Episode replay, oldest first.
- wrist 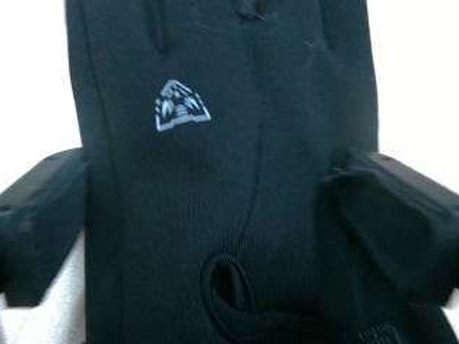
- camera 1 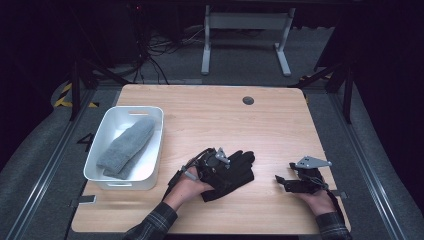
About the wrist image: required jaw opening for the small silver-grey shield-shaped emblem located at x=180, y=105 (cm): 1.5
